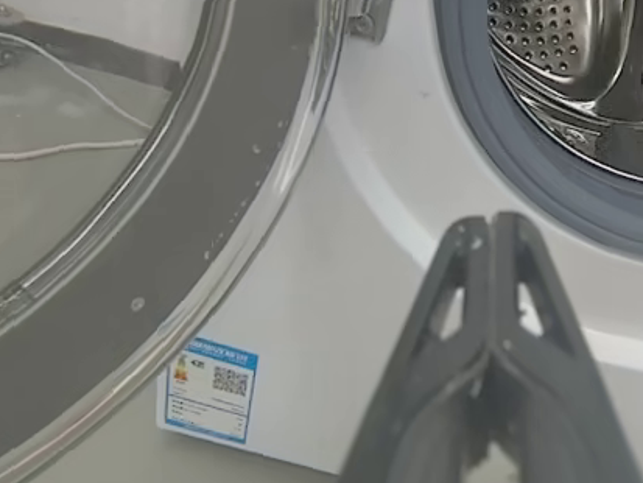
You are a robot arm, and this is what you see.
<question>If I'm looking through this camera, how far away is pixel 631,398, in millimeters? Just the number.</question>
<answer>523</answer>
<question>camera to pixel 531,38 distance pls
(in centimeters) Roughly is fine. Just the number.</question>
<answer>79</answer>
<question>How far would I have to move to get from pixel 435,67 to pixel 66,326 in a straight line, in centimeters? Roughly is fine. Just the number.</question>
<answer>25</answer>
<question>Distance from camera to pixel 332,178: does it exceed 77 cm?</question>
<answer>No.</answer>
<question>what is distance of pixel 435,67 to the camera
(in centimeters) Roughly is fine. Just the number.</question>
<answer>45</answer>
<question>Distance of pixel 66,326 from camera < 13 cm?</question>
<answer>No.</answer>
